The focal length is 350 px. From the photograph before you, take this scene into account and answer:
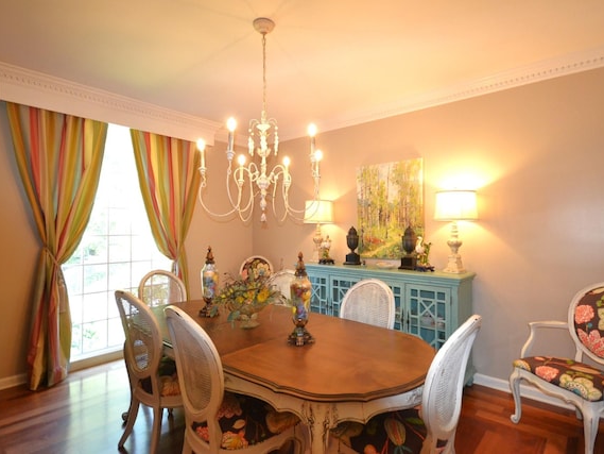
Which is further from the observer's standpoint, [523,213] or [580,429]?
[523,213]

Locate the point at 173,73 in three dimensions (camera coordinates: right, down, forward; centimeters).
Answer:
(-107, -128, 294)

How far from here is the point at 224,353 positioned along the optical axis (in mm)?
1761

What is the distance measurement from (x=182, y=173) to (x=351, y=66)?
237cm

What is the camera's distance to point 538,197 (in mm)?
2728

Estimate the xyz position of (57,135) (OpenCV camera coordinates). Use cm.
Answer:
(-223, -84, 326)

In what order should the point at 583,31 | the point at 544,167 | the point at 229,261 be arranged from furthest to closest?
the point at 229,261 → the point at 544,167 → the point at 583,31

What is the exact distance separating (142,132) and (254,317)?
2607mm

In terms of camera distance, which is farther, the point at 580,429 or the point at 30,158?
the point at 30,158

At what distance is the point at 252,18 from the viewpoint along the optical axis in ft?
7.02

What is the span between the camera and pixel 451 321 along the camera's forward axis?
2.75 metres

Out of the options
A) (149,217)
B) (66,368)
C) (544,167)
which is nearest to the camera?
(544,167)

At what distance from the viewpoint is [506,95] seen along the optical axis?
288 cm

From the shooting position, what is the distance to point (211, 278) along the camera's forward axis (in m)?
2.54

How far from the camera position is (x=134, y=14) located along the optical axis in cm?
212

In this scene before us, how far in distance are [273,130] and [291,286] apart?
297cm

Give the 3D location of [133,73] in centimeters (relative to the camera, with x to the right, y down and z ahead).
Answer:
(-140, -127, 294)

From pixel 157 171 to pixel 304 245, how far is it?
6.24 feet

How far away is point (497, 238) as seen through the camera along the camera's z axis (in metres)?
2.94

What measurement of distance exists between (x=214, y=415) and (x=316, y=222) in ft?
8.76

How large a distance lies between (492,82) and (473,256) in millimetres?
1500

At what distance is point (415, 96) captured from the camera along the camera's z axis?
3.31m

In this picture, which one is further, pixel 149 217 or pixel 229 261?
pixel 229 261
